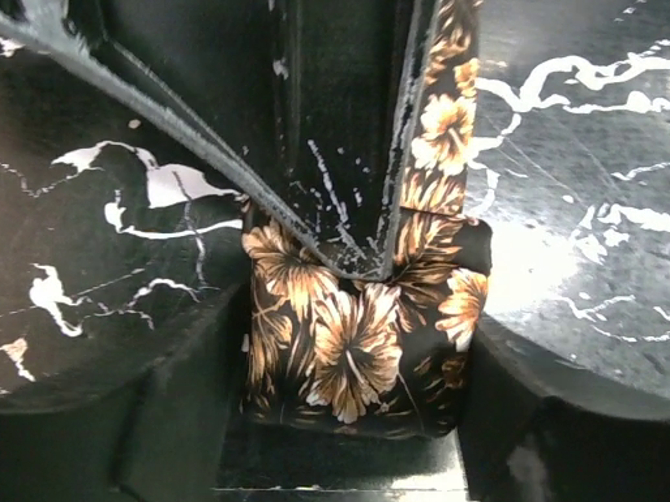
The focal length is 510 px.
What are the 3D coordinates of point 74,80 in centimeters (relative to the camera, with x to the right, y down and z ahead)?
(-8.0, -5.3, 15.6)

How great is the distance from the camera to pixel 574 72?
168 mm

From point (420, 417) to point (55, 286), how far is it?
11.1cm

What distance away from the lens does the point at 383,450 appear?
0.508ft

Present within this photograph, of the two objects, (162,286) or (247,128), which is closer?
(247,128)

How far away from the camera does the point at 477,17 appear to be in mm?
154

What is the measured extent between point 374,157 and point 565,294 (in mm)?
96

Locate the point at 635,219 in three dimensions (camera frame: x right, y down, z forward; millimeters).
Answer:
(100, -10, 166)

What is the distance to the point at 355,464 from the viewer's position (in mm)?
154

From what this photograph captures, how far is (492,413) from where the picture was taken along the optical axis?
0.099m

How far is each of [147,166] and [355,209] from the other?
79 mm

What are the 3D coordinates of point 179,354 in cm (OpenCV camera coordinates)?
(-2.8, 1.9, 9.2)

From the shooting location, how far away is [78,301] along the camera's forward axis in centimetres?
15.1

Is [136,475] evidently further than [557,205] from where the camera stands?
No

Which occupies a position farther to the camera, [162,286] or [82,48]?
[162,286]

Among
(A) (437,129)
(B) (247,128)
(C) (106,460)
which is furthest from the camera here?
(A) (437,129)

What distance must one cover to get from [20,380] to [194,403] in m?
0.081

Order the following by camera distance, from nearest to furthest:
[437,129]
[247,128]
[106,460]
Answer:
1. [106,460]
2. [247,128]
3. [437,129]

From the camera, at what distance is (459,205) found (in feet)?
0.481

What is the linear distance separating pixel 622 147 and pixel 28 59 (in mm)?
193

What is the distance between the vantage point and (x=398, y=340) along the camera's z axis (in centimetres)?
11.5

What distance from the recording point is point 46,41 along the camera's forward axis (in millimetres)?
79
